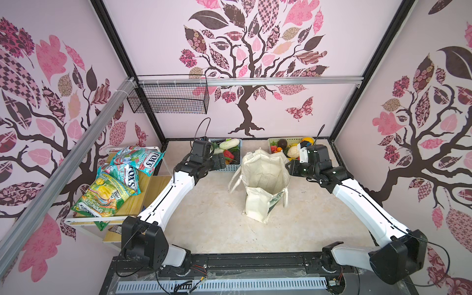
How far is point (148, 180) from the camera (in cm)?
64.2
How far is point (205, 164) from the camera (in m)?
0.669
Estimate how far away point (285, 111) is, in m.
1.126
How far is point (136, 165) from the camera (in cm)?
61.1
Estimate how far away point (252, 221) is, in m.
0.877
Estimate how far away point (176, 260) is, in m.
0.604
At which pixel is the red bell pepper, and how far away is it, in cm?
(226, 153), 106.3 cm
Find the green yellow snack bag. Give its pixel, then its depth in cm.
(107, 192), 55.0 cm
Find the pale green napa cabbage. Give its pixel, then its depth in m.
(228, 144), 1.071 m
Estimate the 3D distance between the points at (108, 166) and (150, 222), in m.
0.313
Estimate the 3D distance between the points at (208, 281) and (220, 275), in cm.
4.9
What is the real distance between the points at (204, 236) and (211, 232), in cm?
3.6
